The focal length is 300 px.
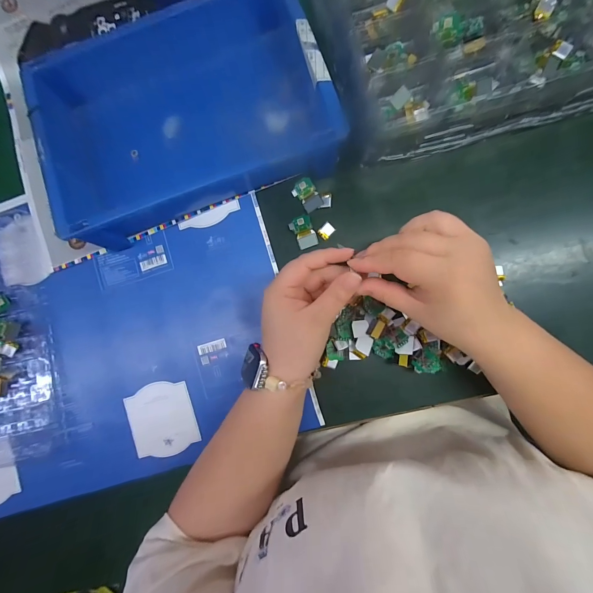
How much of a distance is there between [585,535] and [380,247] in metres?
0.218

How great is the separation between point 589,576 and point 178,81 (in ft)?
1.858

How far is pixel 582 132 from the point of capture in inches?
13.41

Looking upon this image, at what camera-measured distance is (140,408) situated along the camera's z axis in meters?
0.355

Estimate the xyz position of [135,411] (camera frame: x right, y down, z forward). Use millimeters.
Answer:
(-187, 134, 355)

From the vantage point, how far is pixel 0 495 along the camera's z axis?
0.365 m

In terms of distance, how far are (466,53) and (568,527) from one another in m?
0.403

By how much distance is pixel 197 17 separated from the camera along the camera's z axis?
1.237ft

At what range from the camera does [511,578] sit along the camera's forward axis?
16.9 centimetres

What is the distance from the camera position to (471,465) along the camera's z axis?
23.4 centimetres

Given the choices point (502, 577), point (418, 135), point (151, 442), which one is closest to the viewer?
point (502, 577)

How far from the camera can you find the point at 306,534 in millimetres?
209

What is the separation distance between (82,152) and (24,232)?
0.435 feet

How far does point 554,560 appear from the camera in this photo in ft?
0.551

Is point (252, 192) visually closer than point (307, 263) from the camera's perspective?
No

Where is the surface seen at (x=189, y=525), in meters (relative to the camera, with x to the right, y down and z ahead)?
(-0.099, 0.213, 0.284)

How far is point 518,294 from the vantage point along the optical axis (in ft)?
1.093

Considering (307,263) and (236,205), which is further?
(236,205)

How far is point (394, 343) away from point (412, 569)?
0.181m

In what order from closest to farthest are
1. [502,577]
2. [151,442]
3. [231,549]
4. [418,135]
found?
[502,577], [231,549], [418,135], [151,442]

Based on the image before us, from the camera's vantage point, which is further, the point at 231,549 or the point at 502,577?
the point at 231,549

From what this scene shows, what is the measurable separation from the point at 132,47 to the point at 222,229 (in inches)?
9.80

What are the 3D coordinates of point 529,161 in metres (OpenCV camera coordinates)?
(0.260, -0.151, 0.340)
